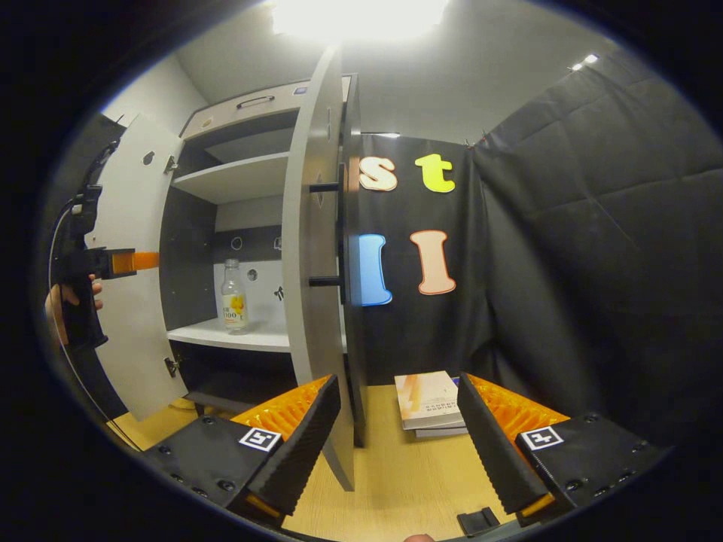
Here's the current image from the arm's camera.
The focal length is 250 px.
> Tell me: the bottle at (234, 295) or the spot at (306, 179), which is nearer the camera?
the spot at (306, 179)
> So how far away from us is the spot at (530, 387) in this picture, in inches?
26.8 in
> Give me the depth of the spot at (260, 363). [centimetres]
73.0 cm
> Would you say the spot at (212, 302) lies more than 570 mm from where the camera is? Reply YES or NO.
YES
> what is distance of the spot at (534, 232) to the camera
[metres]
0.742 m
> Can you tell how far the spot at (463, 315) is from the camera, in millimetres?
1022 mm
